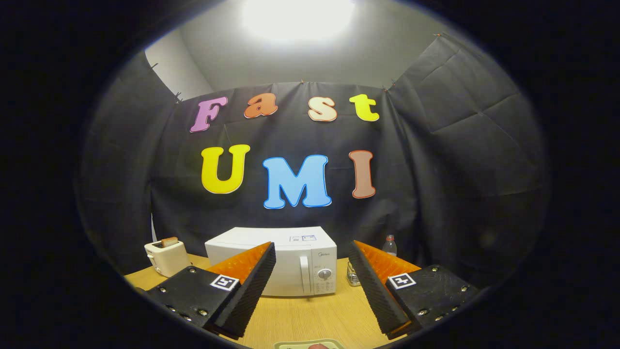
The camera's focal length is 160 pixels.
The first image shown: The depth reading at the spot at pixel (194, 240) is 0.673 m.
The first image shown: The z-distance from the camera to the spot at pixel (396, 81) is 0.838 m.
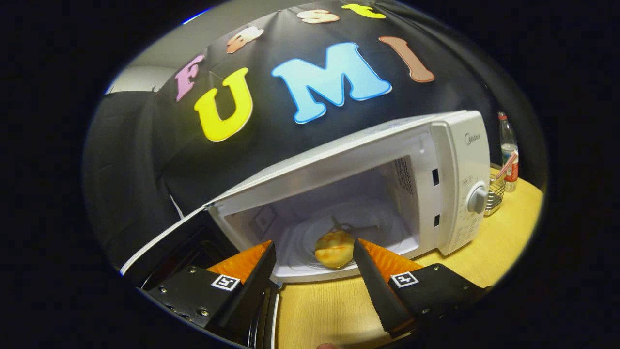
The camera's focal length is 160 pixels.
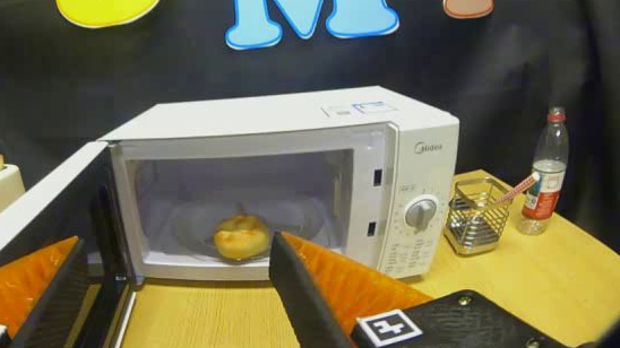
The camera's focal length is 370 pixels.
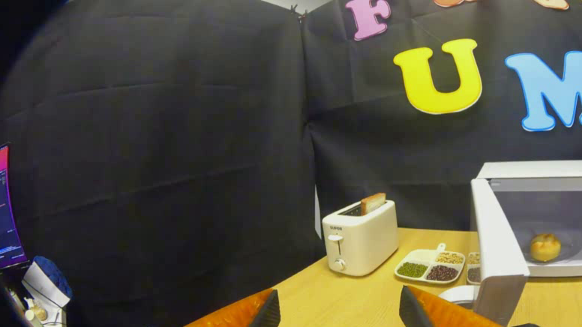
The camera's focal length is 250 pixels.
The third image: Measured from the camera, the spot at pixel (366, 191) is 0.402 m away.
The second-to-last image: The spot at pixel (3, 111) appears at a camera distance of 0.644 m.
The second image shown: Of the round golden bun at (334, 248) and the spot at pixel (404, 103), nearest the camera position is the round golden bun at (334, 248).
